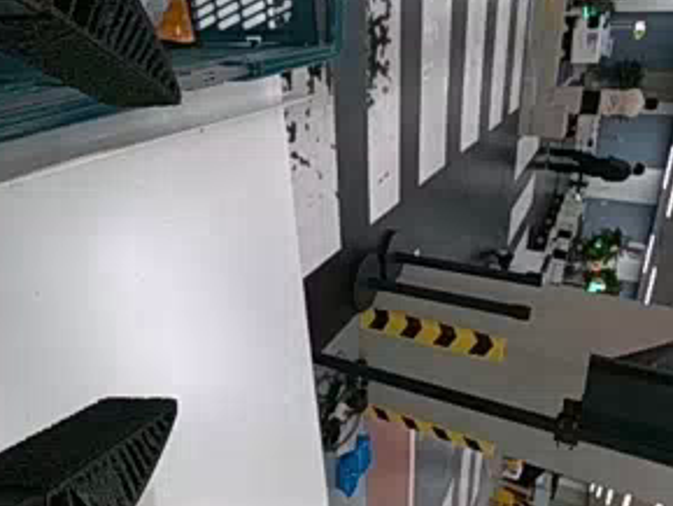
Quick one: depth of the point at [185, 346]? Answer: ~54 centimeters.
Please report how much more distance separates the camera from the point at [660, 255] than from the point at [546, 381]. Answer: ~827 centimeters.
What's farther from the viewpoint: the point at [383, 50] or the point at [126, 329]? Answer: The point at [383, 50].
